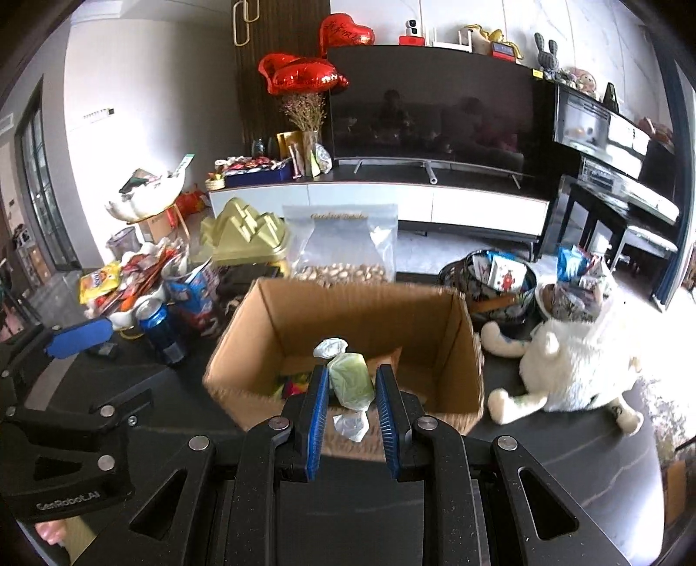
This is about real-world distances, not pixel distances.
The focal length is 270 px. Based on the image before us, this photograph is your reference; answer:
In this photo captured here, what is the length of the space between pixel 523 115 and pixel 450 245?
37.52 inches

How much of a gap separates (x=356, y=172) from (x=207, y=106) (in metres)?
2.49

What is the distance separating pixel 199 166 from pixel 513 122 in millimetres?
2988

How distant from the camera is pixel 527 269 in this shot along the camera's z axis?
1.407 ft

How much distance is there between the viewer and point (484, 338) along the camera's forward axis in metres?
0.39

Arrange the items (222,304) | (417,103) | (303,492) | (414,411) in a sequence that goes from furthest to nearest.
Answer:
(417,103)
(222,304)
(303,492)
(414,411)

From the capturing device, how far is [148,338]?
0.34 m

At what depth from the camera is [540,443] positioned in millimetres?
259

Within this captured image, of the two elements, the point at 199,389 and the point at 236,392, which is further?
the point at 199,389

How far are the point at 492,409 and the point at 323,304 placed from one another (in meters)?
0.26

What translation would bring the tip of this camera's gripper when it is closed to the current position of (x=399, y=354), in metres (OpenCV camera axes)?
(0.056, 0.030, 0.190)

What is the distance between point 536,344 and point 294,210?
1.450 ft

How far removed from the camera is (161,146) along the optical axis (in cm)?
177.6

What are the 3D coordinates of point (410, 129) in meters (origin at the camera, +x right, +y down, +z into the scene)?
(0.327, -0.953, 1.263)

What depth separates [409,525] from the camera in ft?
0.69

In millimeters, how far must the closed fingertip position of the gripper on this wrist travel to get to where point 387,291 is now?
168

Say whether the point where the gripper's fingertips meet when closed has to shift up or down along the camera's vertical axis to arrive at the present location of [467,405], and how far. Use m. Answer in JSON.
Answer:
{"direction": "down", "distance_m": 0.055}

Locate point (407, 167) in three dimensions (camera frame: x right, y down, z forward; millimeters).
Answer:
(326, -773, 1414)

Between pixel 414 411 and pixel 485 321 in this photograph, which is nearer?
pixel 414 411

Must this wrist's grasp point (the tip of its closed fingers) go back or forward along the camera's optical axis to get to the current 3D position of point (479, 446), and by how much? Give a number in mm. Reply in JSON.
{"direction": "back", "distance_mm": 61}

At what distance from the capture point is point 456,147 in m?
1.28

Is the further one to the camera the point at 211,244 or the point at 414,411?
the point at 211,244

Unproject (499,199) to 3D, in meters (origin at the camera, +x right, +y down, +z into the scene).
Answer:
(0.746, -0.509, 1.147)

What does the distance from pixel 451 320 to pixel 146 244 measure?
685 millimetres

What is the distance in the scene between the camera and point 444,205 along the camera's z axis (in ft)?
4.05

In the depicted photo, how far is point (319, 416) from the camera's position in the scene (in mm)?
85

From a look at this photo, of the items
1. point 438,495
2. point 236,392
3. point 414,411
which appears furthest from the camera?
point 236,392
